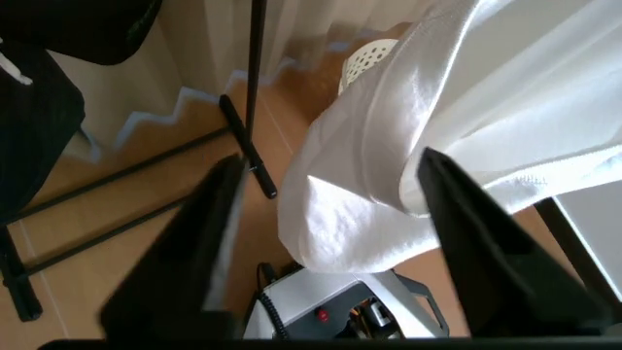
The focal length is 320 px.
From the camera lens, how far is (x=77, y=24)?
1.264 ft

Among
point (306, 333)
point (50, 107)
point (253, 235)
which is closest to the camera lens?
point (50, 107)

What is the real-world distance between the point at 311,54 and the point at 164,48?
54.1 centimetres

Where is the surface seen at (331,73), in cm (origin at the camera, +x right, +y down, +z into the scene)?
(9.4, -41.0, 127.2)

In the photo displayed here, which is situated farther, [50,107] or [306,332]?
[306,332]

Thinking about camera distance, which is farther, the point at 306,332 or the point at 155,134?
the point at 155,134

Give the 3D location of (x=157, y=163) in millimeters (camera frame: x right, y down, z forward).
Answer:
(-497, -37, 1037)

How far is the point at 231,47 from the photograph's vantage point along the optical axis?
90.2 cm

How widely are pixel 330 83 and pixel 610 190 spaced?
3.392 feet

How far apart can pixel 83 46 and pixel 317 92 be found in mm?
892

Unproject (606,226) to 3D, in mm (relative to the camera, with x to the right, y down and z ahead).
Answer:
(1057, 182, 1106)

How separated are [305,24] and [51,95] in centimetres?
78.3

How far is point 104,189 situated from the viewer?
3.225ft

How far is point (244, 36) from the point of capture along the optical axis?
898 mm

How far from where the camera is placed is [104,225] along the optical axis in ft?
3.111

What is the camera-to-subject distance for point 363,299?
2.771 feet

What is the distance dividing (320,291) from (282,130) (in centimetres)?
59.0

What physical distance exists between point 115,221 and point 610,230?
1663 millimetres

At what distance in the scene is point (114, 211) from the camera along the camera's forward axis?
3.173 ft

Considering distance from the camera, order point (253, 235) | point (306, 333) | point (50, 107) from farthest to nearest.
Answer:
point (253, 235), point (306, 333), point (50, 107)

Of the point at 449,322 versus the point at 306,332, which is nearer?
the point at 306,332

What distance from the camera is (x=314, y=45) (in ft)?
3.722

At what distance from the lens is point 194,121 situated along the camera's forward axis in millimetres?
1112
